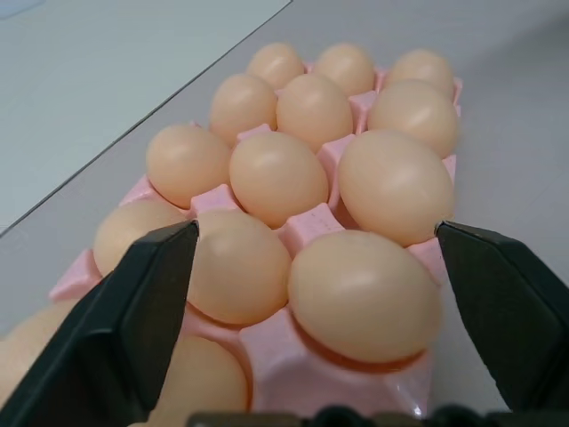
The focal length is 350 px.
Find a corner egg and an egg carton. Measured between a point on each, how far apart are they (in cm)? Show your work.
Corner egg: at (394, 181), depth ≈ 11.7 cm
Egg carton: at (297, 377), depth ≈ 10.4 cm
Gap in the image plane ≈ 6.8 cm
Depth gap = 11.7 - 10.4 = 1.3 cm
Total distance = √(gap in the image plane² + depth gap²) = √(6.8² + 1.3²) = 6.9 cm
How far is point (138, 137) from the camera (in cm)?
24.8
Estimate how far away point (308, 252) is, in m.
0.109
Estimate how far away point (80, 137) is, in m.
0.257
